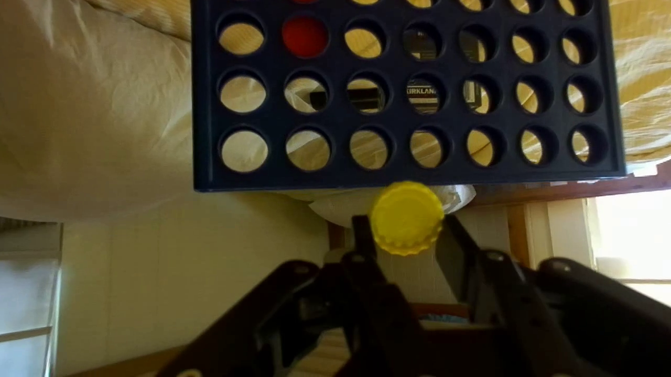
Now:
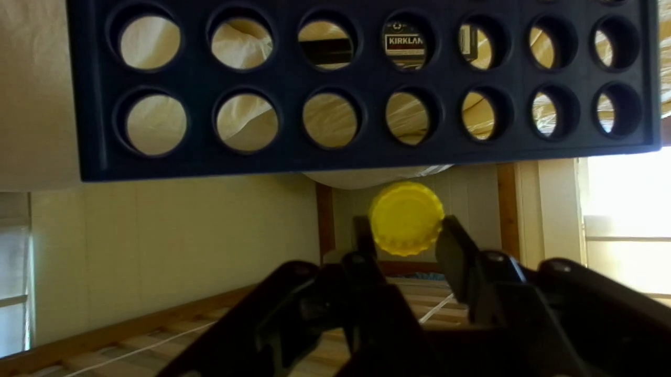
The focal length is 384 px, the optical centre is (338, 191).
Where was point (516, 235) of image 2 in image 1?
hidden
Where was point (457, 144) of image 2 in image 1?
[464, 168]
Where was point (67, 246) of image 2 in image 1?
[91, 279]
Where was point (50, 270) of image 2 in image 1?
[74, 303]
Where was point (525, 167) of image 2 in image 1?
[534, 210]
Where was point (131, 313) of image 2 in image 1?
[147, 349]
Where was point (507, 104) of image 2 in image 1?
[501, 139]
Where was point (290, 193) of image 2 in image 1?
[303, 233]
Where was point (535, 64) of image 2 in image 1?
[522, 109]
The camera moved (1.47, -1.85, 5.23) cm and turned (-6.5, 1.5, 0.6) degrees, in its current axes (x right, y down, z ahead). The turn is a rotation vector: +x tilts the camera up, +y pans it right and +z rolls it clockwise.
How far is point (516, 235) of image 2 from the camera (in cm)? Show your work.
In image 1: hidden, so can't triangulate
Depth by eye ≈ 160.9 cm
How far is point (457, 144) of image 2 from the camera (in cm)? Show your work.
In image 1: (464, 168)
Lens distortion: small
Corrected for the turn = (464, 168) rotated by (6.5, -1.5, -0.6) degrees = (454, 123)
Shift in y = 123 - 144 = -21 px
Pixels from centre = 123 - 191 = -68 px
Depth = (focal length · move down - pixels from centre · move ahead) / shift = (384 · (-1.85) - (-68) · 5.23) / (-21) = (-710.4 - (-355.64)) / (-21) = -354.76 / (-21) = 16.9 cm
